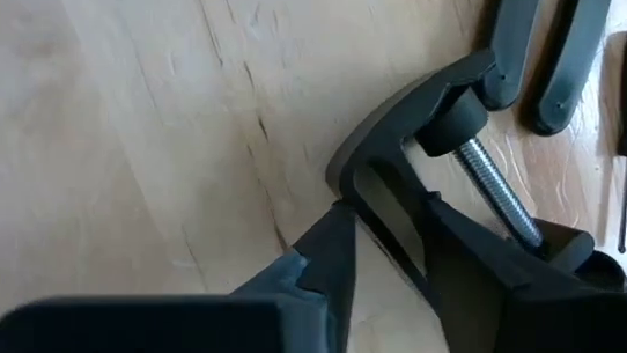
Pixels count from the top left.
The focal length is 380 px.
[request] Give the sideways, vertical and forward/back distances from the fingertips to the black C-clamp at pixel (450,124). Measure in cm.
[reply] right by 1.5; up by 2.7; forward by 0.1
